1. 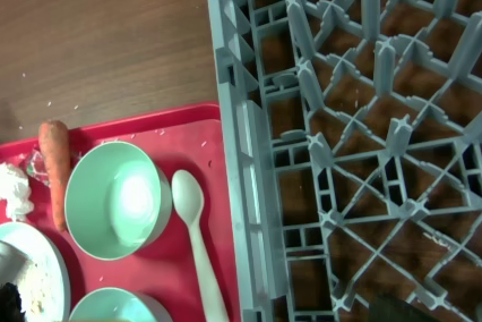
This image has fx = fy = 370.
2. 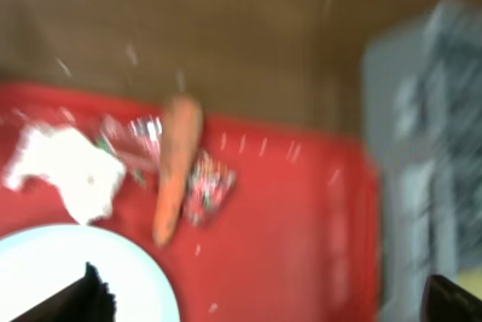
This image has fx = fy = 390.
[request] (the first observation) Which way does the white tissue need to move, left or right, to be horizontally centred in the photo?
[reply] right
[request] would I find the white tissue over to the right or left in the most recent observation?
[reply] left
